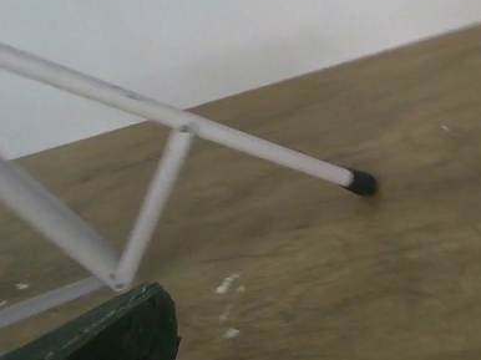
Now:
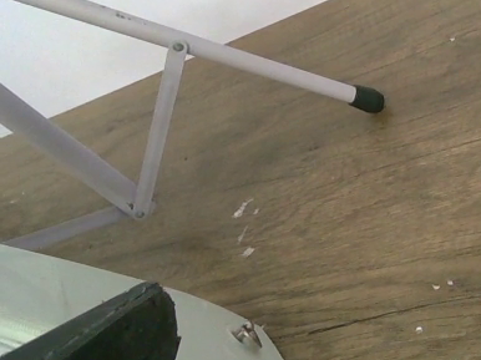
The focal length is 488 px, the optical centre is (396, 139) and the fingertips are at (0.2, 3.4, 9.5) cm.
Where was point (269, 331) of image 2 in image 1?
out of view
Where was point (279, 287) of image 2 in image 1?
out of view
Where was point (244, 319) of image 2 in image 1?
out of view
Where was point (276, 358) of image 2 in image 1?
out of view
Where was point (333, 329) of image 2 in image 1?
out of view
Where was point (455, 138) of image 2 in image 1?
[446, 233]
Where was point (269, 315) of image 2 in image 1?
out of view
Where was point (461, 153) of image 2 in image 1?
[451, 249]
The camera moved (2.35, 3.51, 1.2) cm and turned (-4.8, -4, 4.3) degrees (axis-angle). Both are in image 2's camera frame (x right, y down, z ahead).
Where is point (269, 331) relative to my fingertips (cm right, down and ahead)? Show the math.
Same point in image 1: out of view, so can't triangulate
Estimated depth ≈ 29.9 cm
Right of the camera = (x − centre x) × depth ÷ focal length = (269 − 396) × 29.9 ÷ 488 = -7.8 cm
Down from the camera = (y − centre y) × depth ÷ focal length = (331 − 139) × 29.9 ÷ 488 = 11.8 cm
From the fingertips = (right, down, depth) − fingertips = (-7.8, 11.8, 29.9) − (0.2, 3.4, 9.5) = (-8.0, 8.4, 20.4) cm
Would closing now pinch that exact spot? no
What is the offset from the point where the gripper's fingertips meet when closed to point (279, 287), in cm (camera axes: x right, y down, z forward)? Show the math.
Same point in image 1: out of view, so can't triangulate
Estimated depth ≈ 31.9 cm
Right of the camera = (x − centre x) × depth ÷ focal length = (279 − 396) × 31.9 ÷ 488 = -7.6 cm
Down from the camera = (y − centre y) × depth ÷ focal length = (287 − 139) × 31.9 ÷ 488 = 9.7 cm
From the fingertips = (right, down, depth) − fingertips = (-7.6, 9.7, 31.9) − (0.2, 3.4, 9.5) = (-7.8, 6.3, 22.4) cm
Would closing now pinch that exact spot? no
